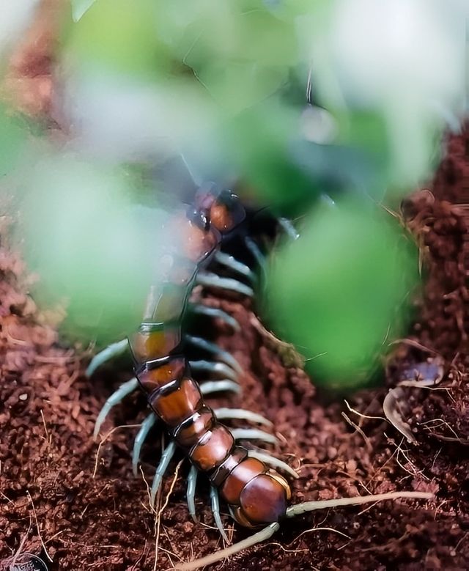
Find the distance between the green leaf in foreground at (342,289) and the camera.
7.7 in, roughly.
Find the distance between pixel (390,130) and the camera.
7.7 in, roughly.
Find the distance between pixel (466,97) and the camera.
7.8 in, roughly.
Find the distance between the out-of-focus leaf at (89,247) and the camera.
7.6 in, roughly.
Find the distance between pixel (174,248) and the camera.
7.8 in, roughly.
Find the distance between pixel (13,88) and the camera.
7.8 in, roughly.
